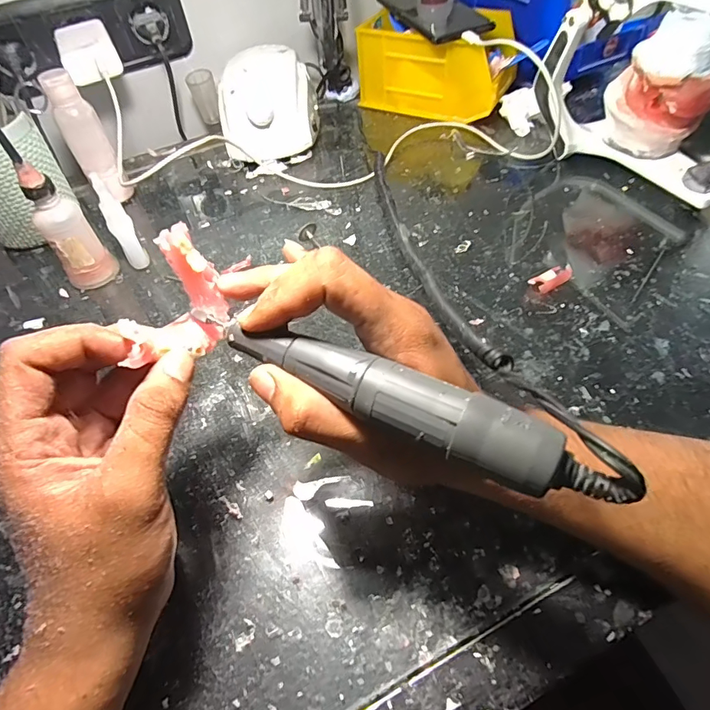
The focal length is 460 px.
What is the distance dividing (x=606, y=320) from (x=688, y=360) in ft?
0.192

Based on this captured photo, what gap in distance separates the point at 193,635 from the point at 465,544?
15.5 cm

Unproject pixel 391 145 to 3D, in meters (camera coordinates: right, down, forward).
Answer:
(0.043, -0.245, 0.529)

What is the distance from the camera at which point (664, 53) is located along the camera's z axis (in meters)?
0.371

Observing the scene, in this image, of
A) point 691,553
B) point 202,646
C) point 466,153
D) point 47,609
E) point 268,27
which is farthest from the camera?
point 268,27

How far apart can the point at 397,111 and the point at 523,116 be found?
15.1cm

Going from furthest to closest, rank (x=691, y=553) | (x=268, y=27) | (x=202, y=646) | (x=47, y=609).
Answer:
(x=268, y=27) > (x=202, y=646) > (x=691, y=553) > (x=47, y=609)

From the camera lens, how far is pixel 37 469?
0.176 m

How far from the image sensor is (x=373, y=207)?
45.5 centimetres

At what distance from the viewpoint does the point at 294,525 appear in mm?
272

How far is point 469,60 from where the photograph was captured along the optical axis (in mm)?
483

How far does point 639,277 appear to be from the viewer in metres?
0.374

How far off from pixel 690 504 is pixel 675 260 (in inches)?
10.26

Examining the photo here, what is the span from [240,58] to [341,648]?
1.867 feet

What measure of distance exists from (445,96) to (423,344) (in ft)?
1.495

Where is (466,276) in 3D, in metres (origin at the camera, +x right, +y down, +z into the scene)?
(0.095, -0.067, 0.389)

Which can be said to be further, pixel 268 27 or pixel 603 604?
pixel 268 27

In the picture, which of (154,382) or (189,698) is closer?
(154,382)

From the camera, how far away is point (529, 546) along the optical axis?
0.259 m

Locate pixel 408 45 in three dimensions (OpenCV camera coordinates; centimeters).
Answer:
(6.0, -34.6, 50.5)

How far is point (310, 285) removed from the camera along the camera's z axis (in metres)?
0.177

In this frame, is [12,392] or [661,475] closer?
[12,392]

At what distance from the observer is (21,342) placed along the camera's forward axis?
178mm
